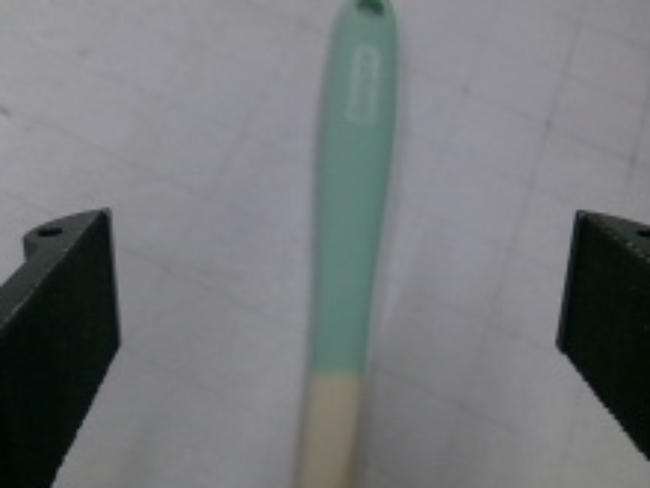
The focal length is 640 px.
Input: The surface at (249, 282) — depth in millimetres? Digits only.
Output: 147
Input: Need depth of the surface at (270, 421) from the camera. (Unit: millimetres) Digits only.
Output: 137
Input: How far from the camera would you say the surface at (509, 371) is in millimetres? Digits only.
Output: 148
Input: Relative to the camera, is the surface at (545, 149) farther off than the surface at (128, 412)? True or false?
Output: True
